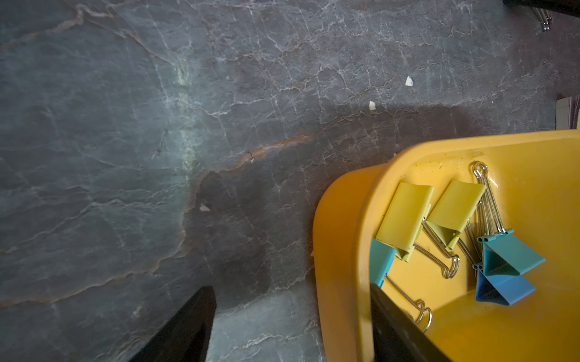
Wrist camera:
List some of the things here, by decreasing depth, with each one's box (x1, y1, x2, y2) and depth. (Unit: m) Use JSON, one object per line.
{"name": "teal binder clip", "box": [472, 161, 546, 278], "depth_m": 0.175}
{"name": "yellow binder clip", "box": [426, 180, 486, 250], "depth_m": 0.169}
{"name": "yellow binder clip", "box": [375, 182, 434, 262], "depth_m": 0.148}
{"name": "teal binder clip", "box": [369, 238, 397, 287], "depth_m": 0.134}
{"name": "blue binder clip", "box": [369, 238, 433, 332], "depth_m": 0.134}

